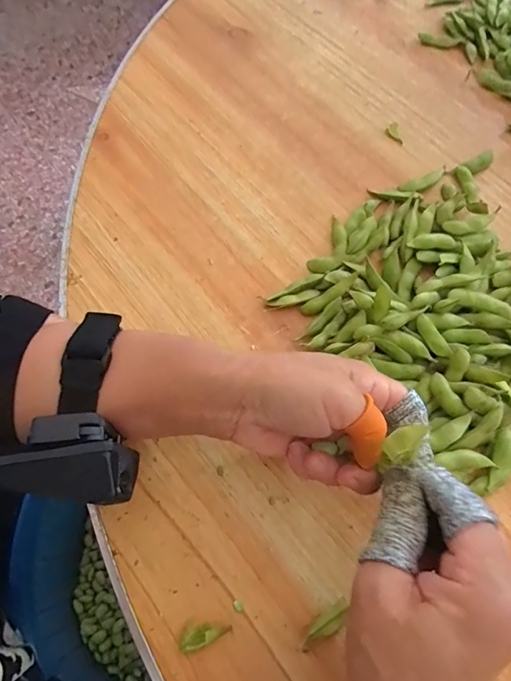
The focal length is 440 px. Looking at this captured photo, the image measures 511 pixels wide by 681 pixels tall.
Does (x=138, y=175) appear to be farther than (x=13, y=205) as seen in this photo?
No

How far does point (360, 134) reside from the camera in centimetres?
40.2

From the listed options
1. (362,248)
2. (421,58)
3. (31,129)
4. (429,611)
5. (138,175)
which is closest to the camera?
(429,611)

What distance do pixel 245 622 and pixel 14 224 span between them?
1360mm

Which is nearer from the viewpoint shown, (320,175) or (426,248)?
(426,248)

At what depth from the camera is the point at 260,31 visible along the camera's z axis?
463 mm

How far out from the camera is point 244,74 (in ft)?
1.424

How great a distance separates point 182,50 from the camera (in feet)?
1.470

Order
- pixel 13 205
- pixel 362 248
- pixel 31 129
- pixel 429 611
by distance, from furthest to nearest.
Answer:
pixel 31 129 > pixel 13 205 > pixel 362 248 > pixel 429 611

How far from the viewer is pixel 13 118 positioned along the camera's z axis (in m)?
1.502

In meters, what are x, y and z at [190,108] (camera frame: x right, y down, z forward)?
(-0.060, -0.217, 0.413)

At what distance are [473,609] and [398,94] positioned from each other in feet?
1.419

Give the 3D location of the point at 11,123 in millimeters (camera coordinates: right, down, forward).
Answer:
(-822, -733, 1490)

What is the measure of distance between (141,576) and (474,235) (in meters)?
0.335

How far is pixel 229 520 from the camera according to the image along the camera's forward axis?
272mm

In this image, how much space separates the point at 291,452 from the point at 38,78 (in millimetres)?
1961

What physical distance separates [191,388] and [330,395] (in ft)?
0.234

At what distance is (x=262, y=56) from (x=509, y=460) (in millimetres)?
424

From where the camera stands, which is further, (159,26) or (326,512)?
(159,26)

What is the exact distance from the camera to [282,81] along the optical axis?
1.396 feet

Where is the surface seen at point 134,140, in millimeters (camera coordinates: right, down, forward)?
(-106, -176, 388)

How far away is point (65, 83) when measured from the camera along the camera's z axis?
1.621m

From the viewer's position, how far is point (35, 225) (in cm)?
129.4
